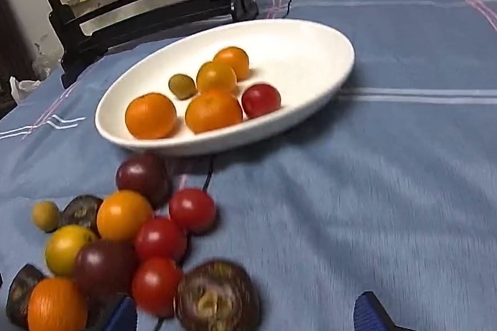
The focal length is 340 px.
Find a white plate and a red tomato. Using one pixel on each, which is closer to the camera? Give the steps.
White plate: pixel (310, 49), depth ~ 32.0 cm
Red tomato: pixel (260, 98), depth ~ 24.2 cm
Comparison: 24.2 < 32.0
Closer: red tomato
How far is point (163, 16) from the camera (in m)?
0.485
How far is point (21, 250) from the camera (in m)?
0.243
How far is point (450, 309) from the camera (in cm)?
13.1
